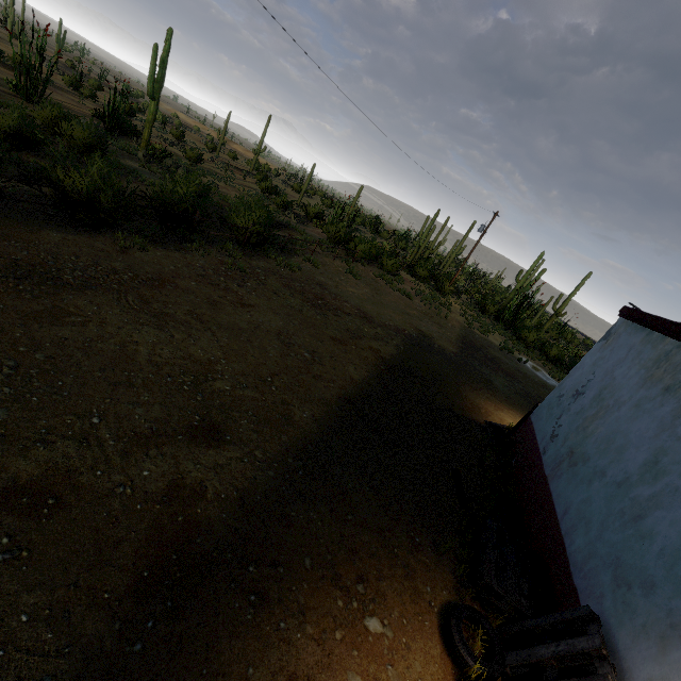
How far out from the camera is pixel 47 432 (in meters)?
3.71

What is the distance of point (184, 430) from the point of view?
4.55 meters

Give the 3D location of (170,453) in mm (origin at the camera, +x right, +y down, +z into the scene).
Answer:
(-2064, 1378, 4141)

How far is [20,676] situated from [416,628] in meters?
3.49

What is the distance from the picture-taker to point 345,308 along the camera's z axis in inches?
513

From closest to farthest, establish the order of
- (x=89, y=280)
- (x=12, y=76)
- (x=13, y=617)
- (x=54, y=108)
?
(x=13, y=617) → (x=89, y=280) → (x=54, y=108) → (x=12, y=76)

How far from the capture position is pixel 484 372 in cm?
1466

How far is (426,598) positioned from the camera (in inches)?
163

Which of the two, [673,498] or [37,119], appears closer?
[673,498]

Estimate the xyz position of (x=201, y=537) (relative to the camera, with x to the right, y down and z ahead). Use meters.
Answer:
(-1.44, 2.05, 3.54)

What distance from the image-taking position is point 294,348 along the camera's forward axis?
7.90m

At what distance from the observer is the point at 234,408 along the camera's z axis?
5375 mm

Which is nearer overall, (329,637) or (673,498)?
(329,637)

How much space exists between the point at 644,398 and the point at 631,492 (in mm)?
1730

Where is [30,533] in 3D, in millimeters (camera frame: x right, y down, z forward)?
(-2665, 1659, 2926)

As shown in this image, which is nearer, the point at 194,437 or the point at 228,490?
the point at 228,490

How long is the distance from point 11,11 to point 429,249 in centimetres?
9187

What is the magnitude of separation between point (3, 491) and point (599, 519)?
6.85m

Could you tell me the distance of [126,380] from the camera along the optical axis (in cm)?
483

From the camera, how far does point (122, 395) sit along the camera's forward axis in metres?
4.57

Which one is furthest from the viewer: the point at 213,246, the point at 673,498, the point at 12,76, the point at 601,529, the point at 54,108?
the point at 12,76

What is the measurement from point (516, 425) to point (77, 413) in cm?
996

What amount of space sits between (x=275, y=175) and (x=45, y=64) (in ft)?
147
